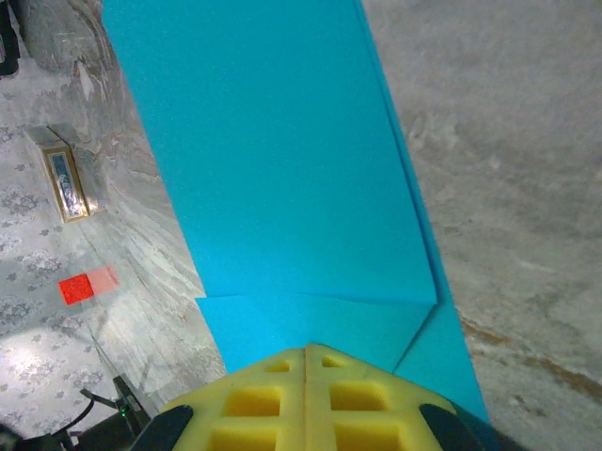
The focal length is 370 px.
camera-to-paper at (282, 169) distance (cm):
8
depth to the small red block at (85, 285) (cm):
44
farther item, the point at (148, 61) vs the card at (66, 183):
card at (66, 183)
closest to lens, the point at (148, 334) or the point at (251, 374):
point at (251, 374)
